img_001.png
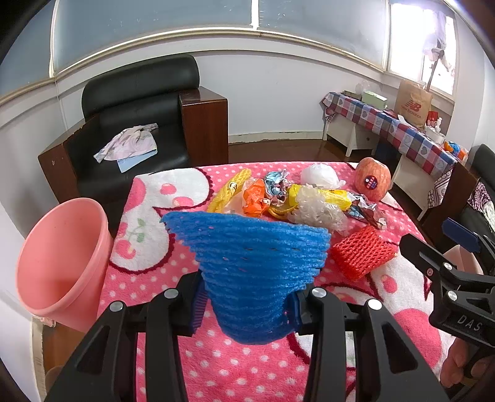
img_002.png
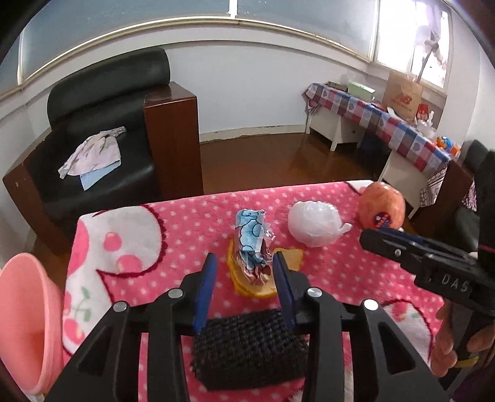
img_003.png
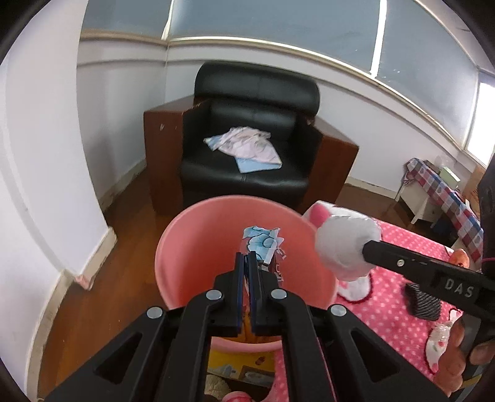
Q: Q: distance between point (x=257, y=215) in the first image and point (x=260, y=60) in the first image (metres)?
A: Around 1.459 meters, point to point.
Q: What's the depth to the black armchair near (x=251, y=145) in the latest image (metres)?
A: About 0.826 meters from the camera.
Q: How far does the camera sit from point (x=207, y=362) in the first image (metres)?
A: Maybe 0.132 meters.
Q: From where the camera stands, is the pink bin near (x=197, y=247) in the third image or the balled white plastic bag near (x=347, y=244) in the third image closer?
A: The closer one is the balled white plastic bag.
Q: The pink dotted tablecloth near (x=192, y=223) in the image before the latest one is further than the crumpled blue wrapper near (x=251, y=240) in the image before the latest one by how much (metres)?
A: The pink dotted tablecloth near (x=192, y=223) in the image before the latest one is farther by 0.057 meters.
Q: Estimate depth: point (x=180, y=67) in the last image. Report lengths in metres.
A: It's about 1.058 meters away.
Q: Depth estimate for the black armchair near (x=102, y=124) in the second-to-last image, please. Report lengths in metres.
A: 0.722 meters.
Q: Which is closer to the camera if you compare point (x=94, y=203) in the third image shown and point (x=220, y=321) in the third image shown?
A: Closer: point (x=220, y=321) in the third image shown
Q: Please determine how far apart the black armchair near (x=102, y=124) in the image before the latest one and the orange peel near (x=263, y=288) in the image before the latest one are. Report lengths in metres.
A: Looks like 1.095 meters.
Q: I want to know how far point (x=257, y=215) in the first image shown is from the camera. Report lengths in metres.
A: It's roughly 0.227 meters from the lens.
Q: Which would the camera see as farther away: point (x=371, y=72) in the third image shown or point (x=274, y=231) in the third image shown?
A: Farther: point (x=371, y=72) in the third image shown
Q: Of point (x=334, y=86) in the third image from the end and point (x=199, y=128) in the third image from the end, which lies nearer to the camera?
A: Looks like point (x=199, y=128) in the third image from the end.
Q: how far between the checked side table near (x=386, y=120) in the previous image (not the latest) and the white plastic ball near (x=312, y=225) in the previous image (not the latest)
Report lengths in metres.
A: About 1.238 meters.
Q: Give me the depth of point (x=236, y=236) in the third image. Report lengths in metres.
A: The camera is 0.314 meters from point (x=236, y=236) in the third image.
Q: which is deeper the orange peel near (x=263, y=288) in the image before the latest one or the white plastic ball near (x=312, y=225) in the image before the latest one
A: The white plastic ball, by depth.
